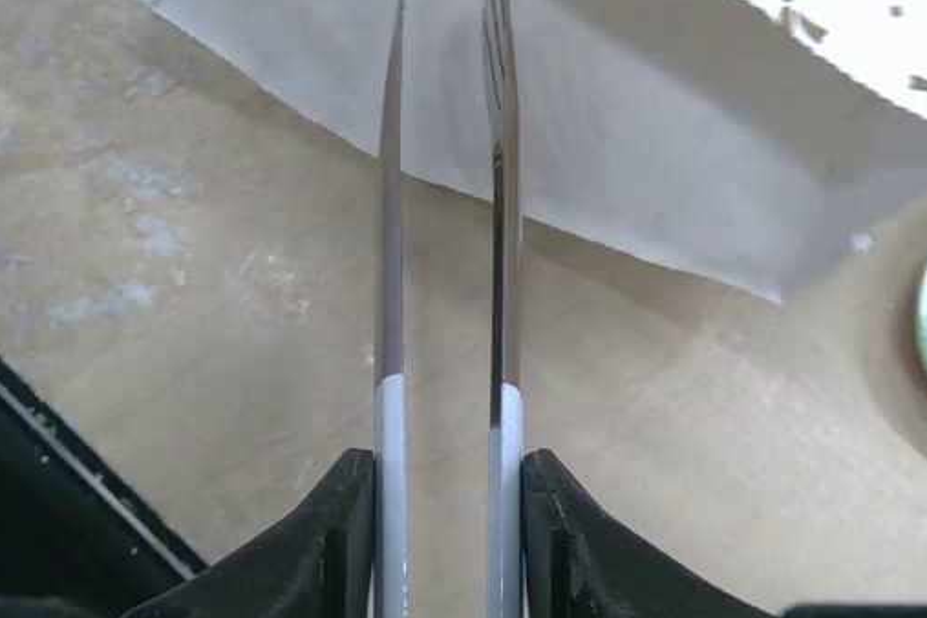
Input: Do we move right or left to line up with the bow-printed paper bag @ 759,72?
Output: Right.
Input: depth of the bow-printed paper bag @ 759,72
Roughly is fine.
Output: About 16 cm.
